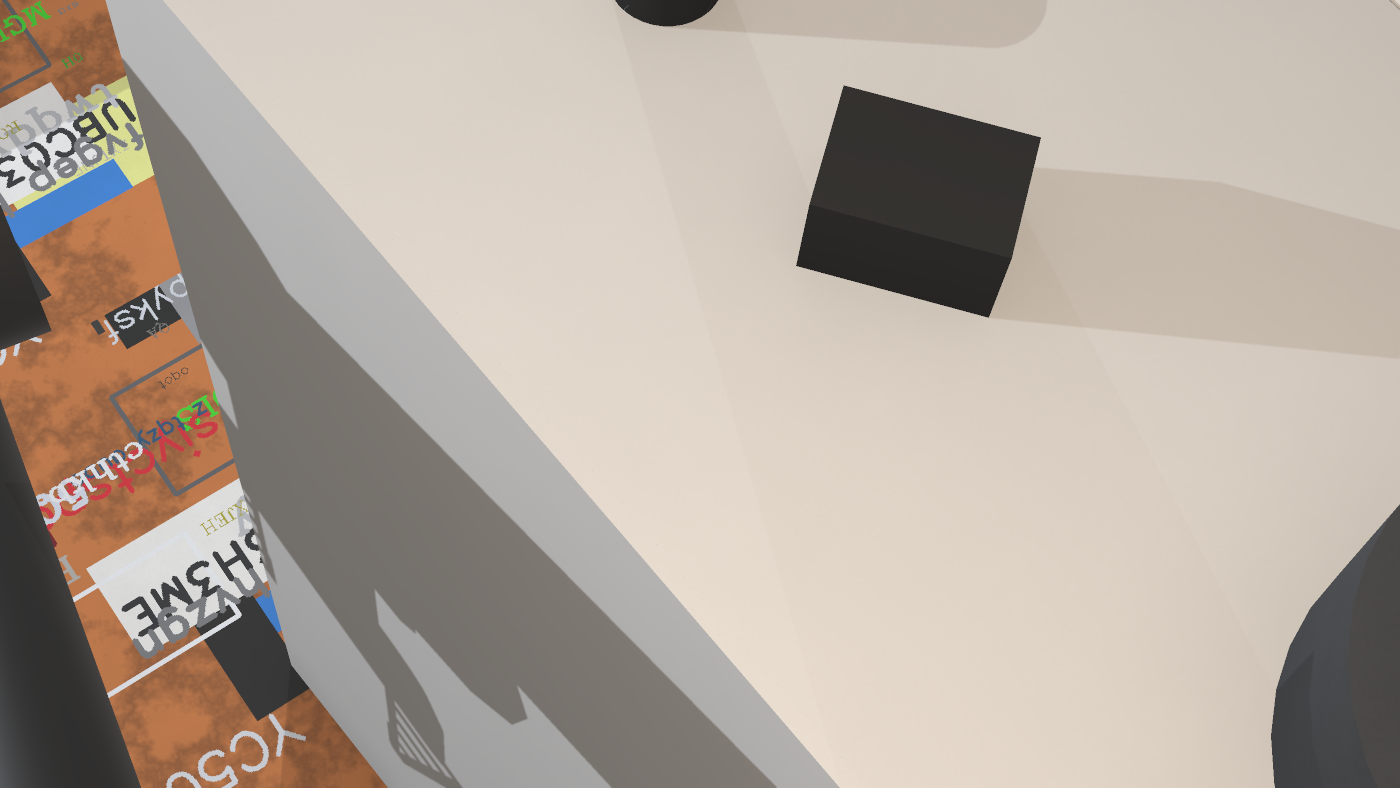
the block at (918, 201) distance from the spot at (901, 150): 0.5 in
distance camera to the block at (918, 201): 18.8 in
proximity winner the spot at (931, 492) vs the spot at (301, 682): the spot at (931, 492)
